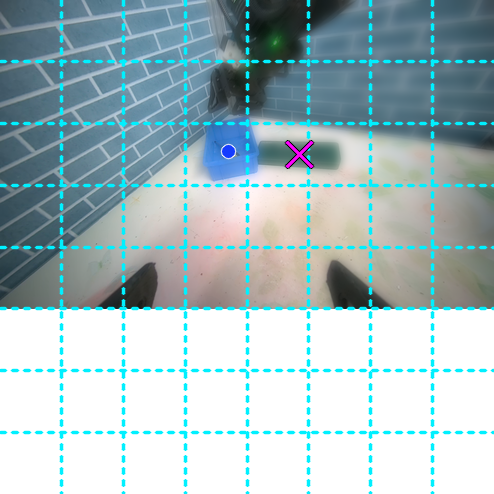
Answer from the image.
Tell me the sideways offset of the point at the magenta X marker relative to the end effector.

right: 5.5 inches

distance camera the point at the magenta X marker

16.8 inches

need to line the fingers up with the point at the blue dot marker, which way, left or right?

left

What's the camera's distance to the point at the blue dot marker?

19.3 inches

